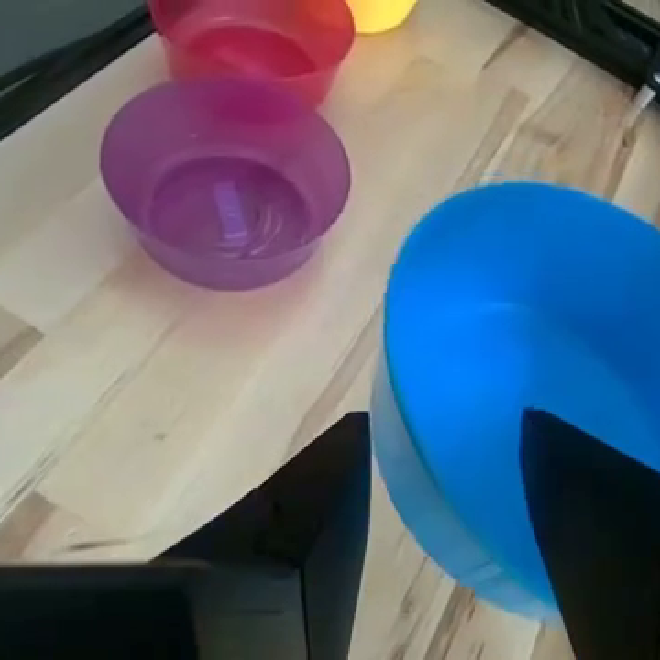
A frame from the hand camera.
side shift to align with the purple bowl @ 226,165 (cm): 11.1 left
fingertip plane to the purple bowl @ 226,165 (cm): 26.3
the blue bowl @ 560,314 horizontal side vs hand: right
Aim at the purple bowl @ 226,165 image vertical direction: up
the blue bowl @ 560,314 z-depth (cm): 18.6
